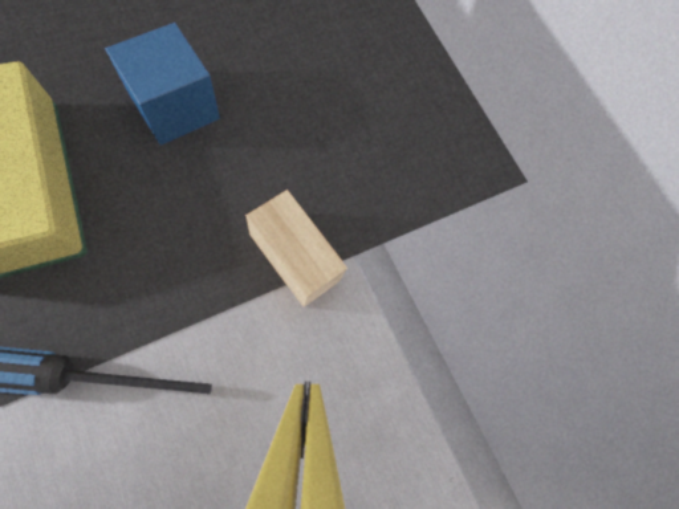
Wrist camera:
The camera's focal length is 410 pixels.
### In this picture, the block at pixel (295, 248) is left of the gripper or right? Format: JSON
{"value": "left"}

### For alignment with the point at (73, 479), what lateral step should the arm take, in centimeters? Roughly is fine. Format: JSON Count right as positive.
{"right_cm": -13}

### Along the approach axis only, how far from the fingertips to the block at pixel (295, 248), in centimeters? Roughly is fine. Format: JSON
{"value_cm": 8}

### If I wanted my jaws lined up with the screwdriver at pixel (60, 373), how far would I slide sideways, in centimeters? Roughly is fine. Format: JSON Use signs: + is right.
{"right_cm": -13}

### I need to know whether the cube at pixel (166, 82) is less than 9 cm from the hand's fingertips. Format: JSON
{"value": false}

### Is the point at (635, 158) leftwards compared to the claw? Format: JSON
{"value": false}

